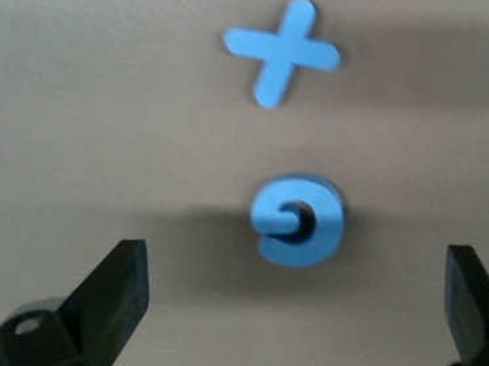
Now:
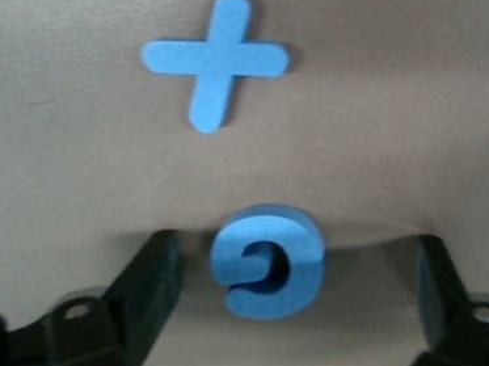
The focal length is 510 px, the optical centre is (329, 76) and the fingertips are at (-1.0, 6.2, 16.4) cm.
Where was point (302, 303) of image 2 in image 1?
[321, 256]
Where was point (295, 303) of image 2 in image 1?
[316, 255]
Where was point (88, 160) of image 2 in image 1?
[162, 118]
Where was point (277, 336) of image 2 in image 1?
[296, 281]
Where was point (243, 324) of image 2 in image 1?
[269, 268]
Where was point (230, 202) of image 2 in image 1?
[273, 167]
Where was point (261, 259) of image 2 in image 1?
[293, 216]
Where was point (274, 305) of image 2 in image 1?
[298, 254]
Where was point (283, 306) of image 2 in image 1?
[305, 256]
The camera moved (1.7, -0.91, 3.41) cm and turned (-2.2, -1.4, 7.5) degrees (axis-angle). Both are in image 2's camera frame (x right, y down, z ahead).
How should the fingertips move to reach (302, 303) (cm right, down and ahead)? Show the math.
In image 1: (321, 256)
Lens distortion: small
With the camera's turn undone = (321, 256) rotated by (2.2, 1.4, -7.5) degrees = (355, 233)
Parallax in y = 233 − 303 = -70 px
Pixels from centre = 233 − 76 = 157 px
Depth = (focal length × move down − pixels from centre × move ahead) / parallax = (510 × (-0.91) − 157 × 3.41) / (-70) = (-464.1 − 535.37) / (-70) = -999.47 / (-70) = 14.3 cm
Right of the camera = (x − centre x) × depth / focal length = (302 − 329) × 14.3 / 510 = -0.8 cm
Down from the camera = (y − centre y) × depth / focal length = (303 − 76) × 14.3 / 510 = 6.4 cm
From the fingertips = (right, down, depth) − fingertips = (-0.8, 6.4, 14.3) − (-1.0, 6.2, 16.4) = (0.2, 0.2, -2.1) cm
Is that point where the fingertips would close? yes
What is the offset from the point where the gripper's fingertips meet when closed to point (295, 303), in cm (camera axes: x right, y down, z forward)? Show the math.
In image 1: (316, 255)
Lens distortion: small
With the camera's turn undone = (316, 255) rotated by (2.2, 1.4, -7.5) degrees = (350, 233)
Parallax in y = 233 − 303 = -70 px
Pixels from centre = 233 − 76 = 157 px
Depth = (focal length × move down − pixels from centre × move ahead) / parallax = (510 × (-0.91) − 157 × 3.41) / (-70) = (-464.1 − 535.37) / (-70) = -999.47 / (-70) = 14.3 cm
Right of the camera = (x − centre x) × depth / focal length = (295 − 329) × 14.3 / 510 = -1.0 cm
Down from the camera = (y − centre y) × depth / focal length = (303 − 76) × 14.3 / 510 = 6.4 cm
From the fingertips = (right, down, depth) − fingertips = (-1.0, 6.4, 14.3) − (-1.0, 6.2, 16.4) = (0.0, 0.2, -2.1) cm
Is that point where the fingertips would close? yes
